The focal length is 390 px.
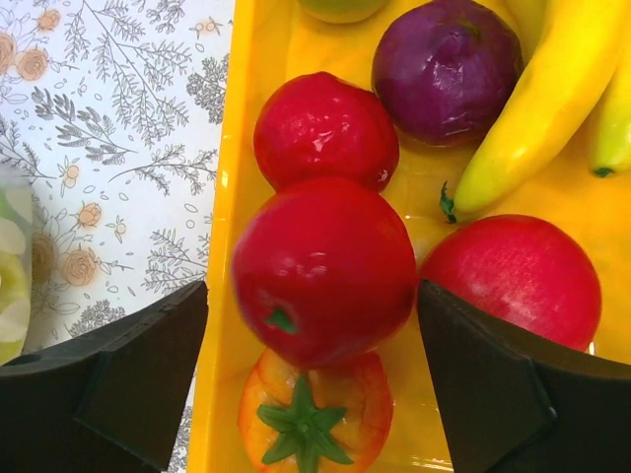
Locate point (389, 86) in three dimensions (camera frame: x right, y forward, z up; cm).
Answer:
(3.9, 20.5, 8.2)

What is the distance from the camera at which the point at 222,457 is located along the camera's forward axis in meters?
0.19

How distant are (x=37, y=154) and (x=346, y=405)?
303 millimetres

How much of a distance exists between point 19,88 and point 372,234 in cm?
33.8

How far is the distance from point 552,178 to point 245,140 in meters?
0.17

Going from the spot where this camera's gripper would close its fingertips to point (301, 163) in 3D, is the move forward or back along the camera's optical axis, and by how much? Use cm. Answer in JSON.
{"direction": "forward", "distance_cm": 3.8}

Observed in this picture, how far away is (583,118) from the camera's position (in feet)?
0.56

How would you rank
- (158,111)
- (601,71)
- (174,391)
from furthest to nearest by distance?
(158,111) > (601,71) > (174,391)

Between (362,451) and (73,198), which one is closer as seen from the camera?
(362,451)

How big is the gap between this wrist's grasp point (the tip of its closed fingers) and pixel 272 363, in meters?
0.05

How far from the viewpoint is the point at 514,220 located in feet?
0.56

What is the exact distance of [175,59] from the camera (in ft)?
0.94

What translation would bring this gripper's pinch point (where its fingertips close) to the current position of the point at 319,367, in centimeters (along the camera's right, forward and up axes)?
(0.3, 0.1, -3.0)

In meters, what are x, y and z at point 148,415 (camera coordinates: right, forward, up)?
(-0.043, 0.098, -0.044)

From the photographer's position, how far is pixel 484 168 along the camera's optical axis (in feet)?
0.57

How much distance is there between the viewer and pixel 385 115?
0.20m

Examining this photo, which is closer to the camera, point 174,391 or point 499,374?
point 499,374

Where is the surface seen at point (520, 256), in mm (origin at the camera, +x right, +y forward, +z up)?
(84, 158, -6)

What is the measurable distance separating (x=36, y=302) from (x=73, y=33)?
0.705ft

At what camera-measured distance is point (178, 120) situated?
280 mm

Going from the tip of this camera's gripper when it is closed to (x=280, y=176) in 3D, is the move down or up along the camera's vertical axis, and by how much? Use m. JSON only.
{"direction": "up", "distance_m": 0.052}

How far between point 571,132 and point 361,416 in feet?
0.51

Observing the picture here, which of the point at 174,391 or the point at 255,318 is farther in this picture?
the point at 255,318

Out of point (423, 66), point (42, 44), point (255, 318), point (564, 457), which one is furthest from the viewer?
point (42, 44)

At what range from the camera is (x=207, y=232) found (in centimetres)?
26.5

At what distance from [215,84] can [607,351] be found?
295 millimetres

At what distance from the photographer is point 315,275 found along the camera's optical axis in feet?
0.43
